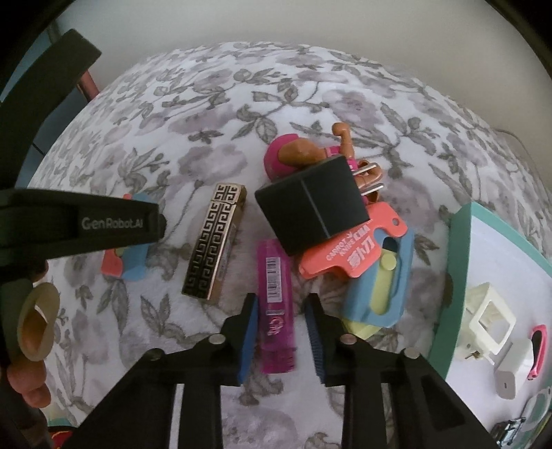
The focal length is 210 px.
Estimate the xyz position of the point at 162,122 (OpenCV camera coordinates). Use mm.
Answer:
(-142, -146, 199)

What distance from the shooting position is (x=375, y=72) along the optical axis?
219 millimetres

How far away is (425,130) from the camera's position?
0.170 metres

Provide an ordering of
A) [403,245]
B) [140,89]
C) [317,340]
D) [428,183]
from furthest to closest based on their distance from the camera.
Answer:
1. [140,89]
2. [428,183]
3. [403,245]
4. [317,340]

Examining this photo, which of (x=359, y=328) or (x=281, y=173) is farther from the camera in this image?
(x=281, y=173)

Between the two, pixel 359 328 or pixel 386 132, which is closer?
pixel 359 328

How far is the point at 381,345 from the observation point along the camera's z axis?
0.111 m

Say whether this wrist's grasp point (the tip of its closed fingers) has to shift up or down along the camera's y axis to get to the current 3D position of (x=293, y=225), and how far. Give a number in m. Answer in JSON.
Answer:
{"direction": "up", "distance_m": 0.045}

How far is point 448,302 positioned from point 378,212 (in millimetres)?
79

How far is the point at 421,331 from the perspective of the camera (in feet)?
0.361

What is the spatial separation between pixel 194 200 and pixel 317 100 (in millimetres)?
164

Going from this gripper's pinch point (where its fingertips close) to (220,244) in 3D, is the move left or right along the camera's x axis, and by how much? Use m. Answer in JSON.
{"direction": "left", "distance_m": 0.036}

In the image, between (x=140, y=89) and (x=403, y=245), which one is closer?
(x=403, y=245)

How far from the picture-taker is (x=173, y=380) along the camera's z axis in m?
0.060

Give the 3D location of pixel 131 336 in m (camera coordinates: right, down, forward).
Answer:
(-0.111, 0.070, 0.119)

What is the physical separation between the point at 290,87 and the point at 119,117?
0.280 meters

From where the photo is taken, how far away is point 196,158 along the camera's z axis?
169 millimetres

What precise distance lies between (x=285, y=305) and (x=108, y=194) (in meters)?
0.211

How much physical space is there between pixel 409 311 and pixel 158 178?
228 mm

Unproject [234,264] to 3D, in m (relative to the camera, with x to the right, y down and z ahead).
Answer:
(-0.029, 0.014, 0.134)

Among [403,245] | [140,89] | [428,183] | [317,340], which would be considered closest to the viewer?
[317,340]

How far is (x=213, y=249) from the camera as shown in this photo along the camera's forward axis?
0.405 ft

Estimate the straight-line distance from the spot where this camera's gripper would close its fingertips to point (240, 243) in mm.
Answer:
46

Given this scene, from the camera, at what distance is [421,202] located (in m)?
0.140

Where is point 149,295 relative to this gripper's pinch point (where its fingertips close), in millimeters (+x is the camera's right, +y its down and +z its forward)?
(-96, 1, 1)

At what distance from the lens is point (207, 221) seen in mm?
130

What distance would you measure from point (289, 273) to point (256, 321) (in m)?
0.033
